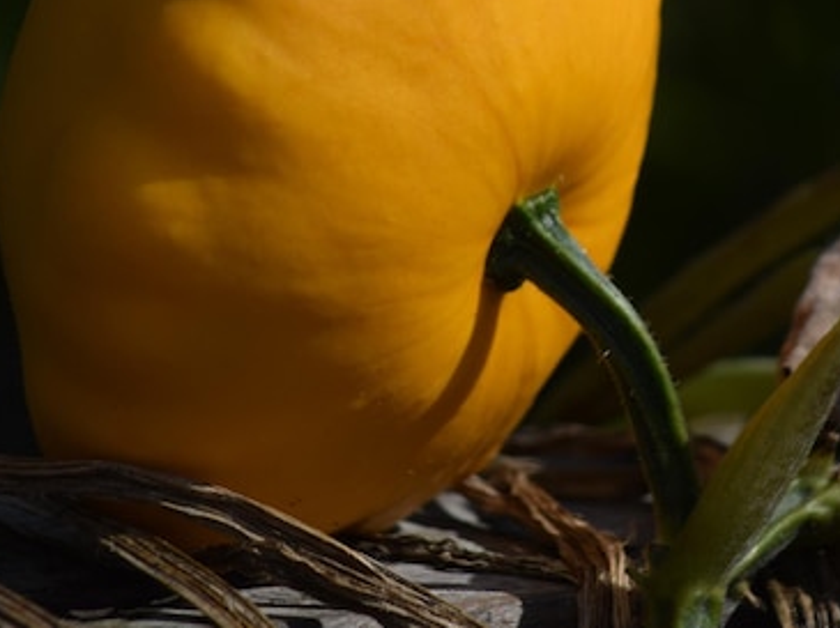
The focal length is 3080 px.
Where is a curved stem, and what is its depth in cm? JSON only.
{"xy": [611, 337], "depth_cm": 46.8}
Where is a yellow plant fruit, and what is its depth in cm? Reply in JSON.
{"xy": [327, 127], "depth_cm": 43.6}
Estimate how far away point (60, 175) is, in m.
0.439
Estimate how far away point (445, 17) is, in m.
0.445
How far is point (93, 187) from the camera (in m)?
0.435
